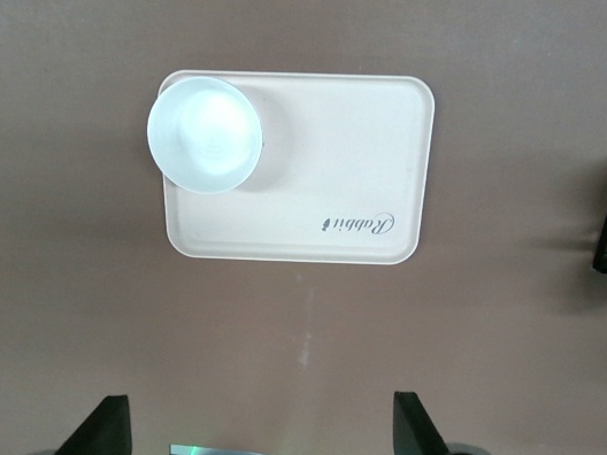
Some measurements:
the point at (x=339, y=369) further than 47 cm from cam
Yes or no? yes
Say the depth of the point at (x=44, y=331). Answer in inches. Close to 23.7 in.
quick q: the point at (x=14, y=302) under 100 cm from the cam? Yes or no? yes
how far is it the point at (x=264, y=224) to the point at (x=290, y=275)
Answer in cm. roughly 7.5 cm
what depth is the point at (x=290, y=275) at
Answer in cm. About 57.1 cm.
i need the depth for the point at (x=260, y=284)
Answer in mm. Roughly 575 mm.
